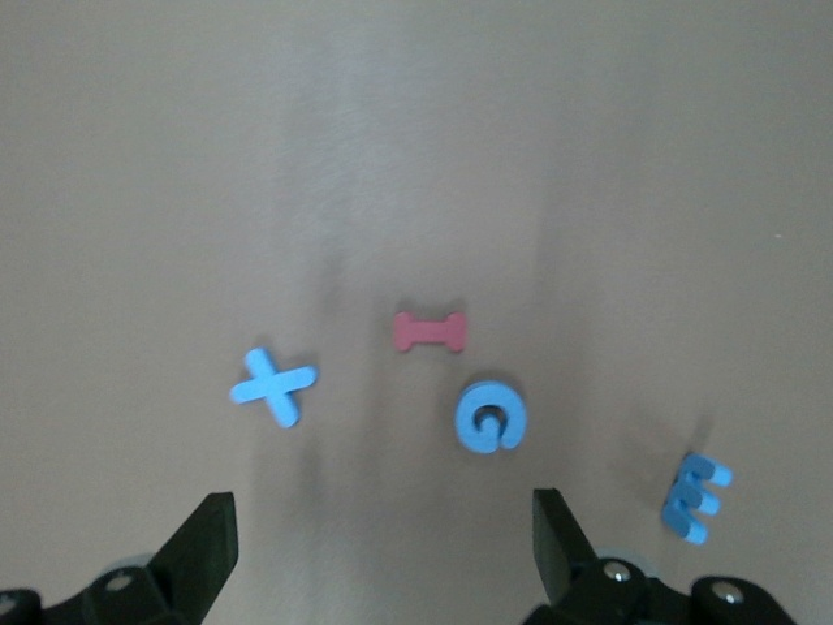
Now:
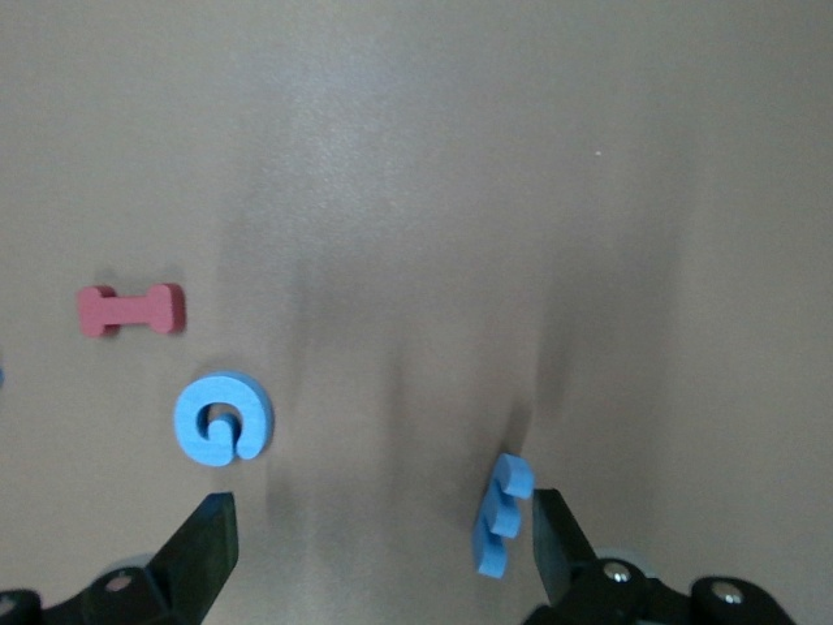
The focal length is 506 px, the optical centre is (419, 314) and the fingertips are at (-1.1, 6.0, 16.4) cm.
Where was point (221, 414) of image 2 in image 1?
[493, 414]
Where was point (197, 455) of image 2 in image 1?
[470, 443]
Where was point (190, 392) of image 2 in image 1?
[471, 396]
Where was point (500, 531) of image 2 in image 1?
[706, 510]
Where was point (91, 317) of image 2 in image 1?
[404, 335]
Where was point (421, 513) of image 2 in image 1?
[625, 496]
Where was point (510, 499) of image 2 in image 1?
[709, 487]
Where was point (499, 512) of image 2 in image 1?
[704, 496]
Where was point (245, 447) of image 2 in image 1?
[508, 439]
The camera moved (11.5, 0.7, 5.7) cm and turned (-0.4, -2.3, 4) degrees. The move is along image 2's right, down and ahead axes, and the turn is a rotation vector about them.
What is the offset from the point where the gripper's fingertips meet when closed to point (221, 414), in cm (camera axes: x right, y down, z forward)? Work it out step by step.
Match in image 1: (493, 414)
Lens distortion: small
Corrected for the turn = (493, 414) rotated by (0.4, 2.3, -4) degrees = (520, 405)
Disparity in x = 520 - 221 = 299 px
Pixels from centre = 520 - 419 = 101 px
Depth = (focal length * move right - pixels from centre * move ahead) / disparity = (506 * 11.5 - 101 * 5.7) / 299 = (5819 - 575.7) / 299 = 5243.3 / 299 = 17.5 cm
Right of the camera = (x - centre x) * depth / focal length = (221 - 419) * 17.5 / 506 = -6.8 cm
Down from the camera = (y - centre y) * depth / focal length = (414 - 314) * 17.5 / 506 = 3.5 cm
From the fingertips = (right, down, depth) - fingertips = (-6.8, 3.5, 17.5) - (-1.1, 6.0, 16.4) = (-5.7, -2.5, 1.1) cm
Would the fingertips close on that exact spot? no
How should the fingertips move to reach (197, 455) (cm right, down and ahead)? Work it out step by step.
Match in image 1: (470, 443)
Lens distortion: small
Corrected for the turn = (470, 443) rotated by (0.4, 2.3, -4) degrees = (499, 435)
Disparity in x = 499 - 197 = 302 px
Pixels from centre = 499 - 419 = 80 px
Depth = (focal length * move right - pixels from centre * move ahead) / disparity = (506 * 11.5 - 80 * 5.7) / 302 = (5819 - 456) / 302 = 5363 / 302 = 17.8 cm
Right of the camera: about -7.9 cm
Down from the camera: about 5.0 cm
From the fingertips = (right, down, depth) - fingertips = (-7.9, 5.0, 17.8) - (-1.1, 6.0, 16.4) = (-6.8, -1.0, 1.4) cm
Would the fingertips close on that exact spot? no
